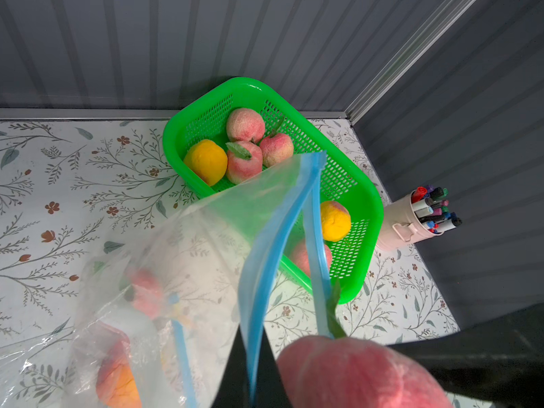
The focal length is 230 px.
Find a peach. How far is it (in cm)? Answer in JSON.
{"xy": [245, 123], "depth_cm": 41.9}
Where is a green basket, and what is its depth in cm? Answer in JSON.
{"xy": [197, 123], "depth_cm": 37.7}
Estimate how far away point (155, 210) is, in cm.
37.5
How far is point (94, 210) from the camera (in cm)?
34.1
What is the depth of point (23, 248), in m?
0.29
